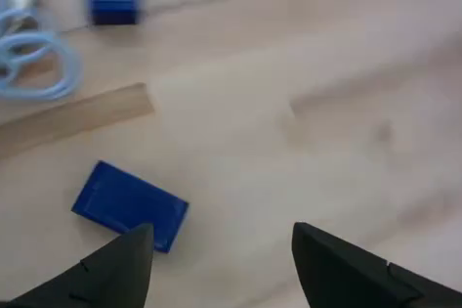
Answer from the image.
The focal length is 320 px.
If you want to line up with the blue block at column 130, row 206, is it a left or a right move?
left
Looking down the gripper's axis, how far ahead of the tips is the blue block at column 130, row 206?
about 69 millimetres
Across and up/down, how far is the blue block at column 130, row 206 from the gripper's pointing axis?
left by 48 millimetres, down by 22 millimetres
